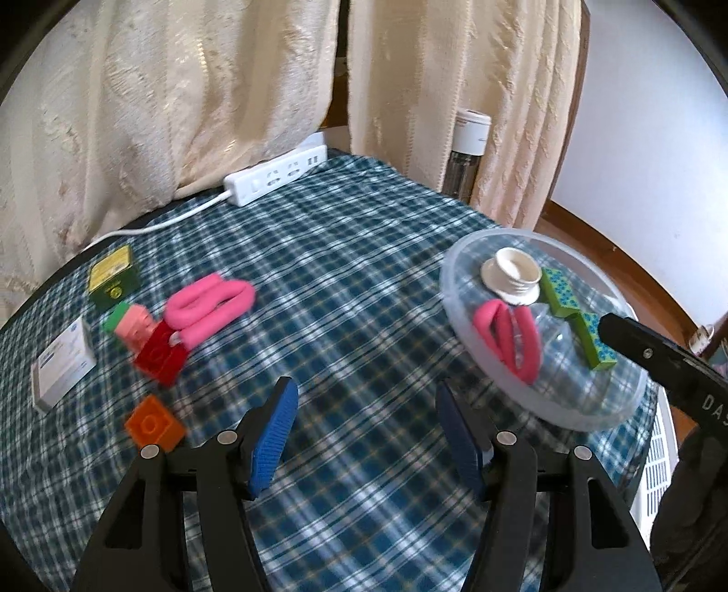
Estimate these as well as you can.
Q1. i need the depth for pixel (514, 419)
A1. 16.3cm

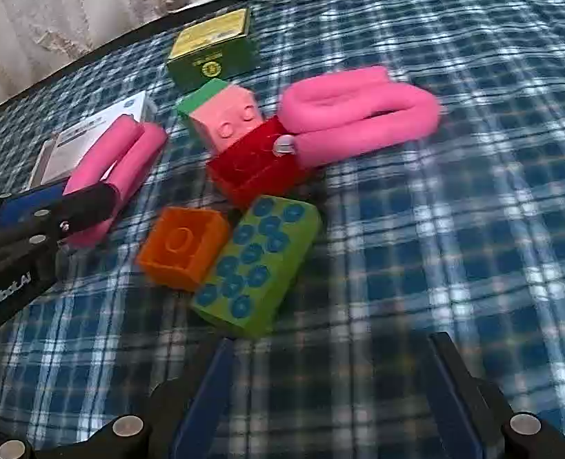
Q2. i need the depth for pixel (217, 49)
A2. 28.2cm

